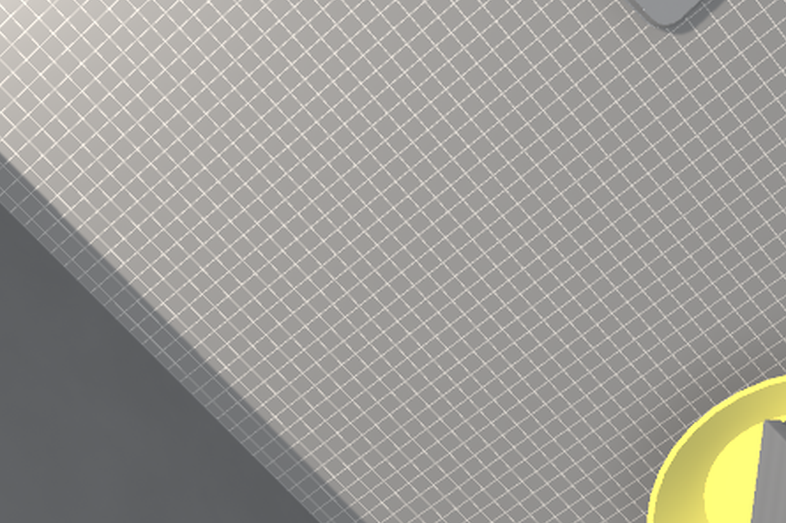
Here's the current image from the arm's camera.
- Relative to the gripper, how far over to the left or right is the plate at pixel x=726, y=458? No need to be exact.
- right 19 cm
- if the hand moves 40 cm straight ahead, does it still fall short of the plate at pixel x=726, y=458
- no
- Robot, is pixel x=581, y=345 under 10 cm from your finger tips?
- no
